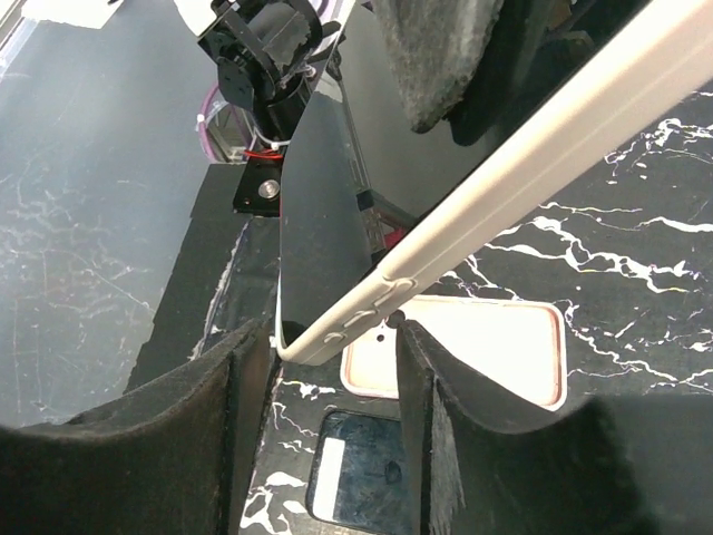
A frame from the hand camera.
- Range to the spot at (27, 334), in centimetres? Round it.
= 44
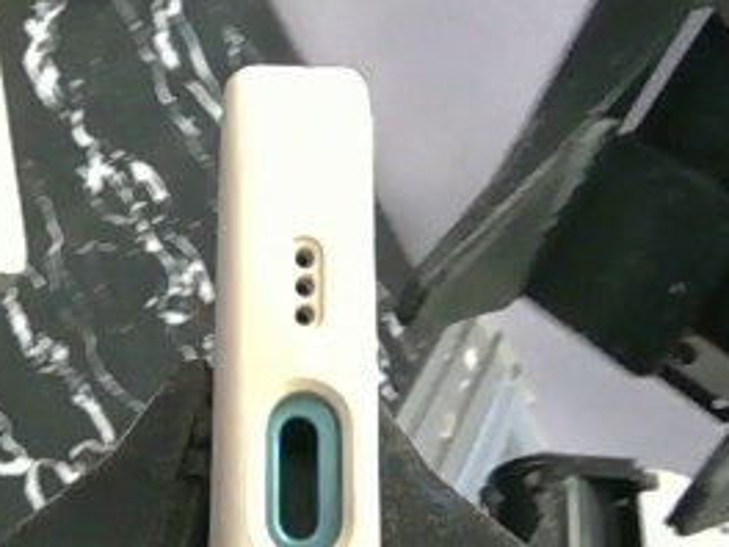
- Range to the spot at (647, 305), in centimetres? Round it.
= 30
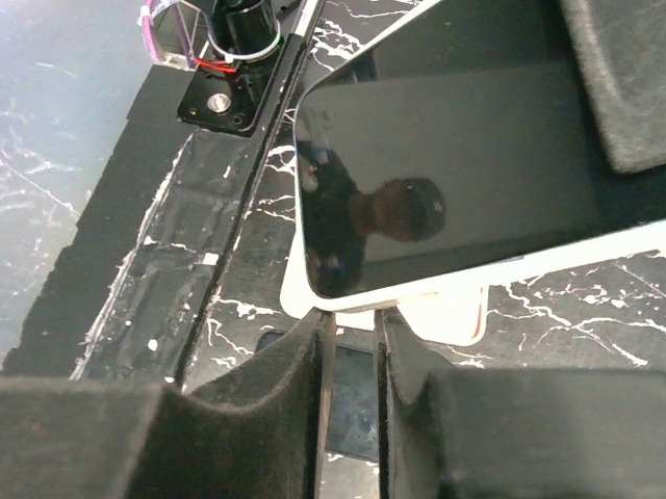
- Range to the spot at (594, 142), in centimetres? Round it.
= 8
